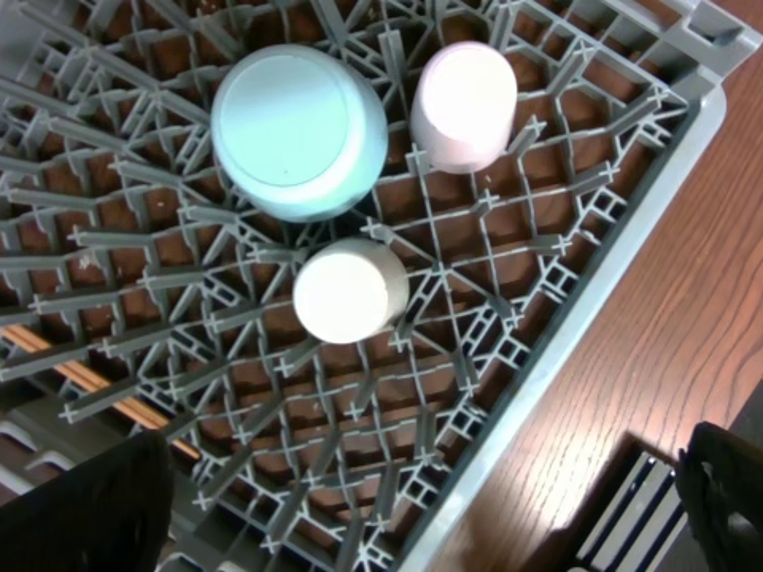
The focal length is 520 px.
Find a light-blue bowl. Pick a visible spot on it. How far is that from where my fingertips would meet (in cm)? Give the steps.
Where the fingertips would meet: pixel (417, 472), depth: about 9.5 cm
Light-blue bowl: pixel (298, 112), depth: about 31.8 cm
Ahead = object depth - fingertip depth = 31.8 - 9.5 = 22.3 cm
Right of the fingertips: about -7.4 cm
Down from the fingertips: about -14.1 cm
Total distance = sqrt(ahead^2 + right^2 + down^2) = sqrt(22.3^2 + (-7.4)^2 + (-14.1)^2) = 27.4 cm
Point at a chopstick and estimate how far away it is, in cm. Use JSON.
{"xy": [89, 380], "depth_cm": 41.3}
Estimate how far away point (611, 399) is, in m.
0.420
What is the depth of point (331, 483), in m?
0.416
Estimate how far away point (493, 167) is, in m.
0.402
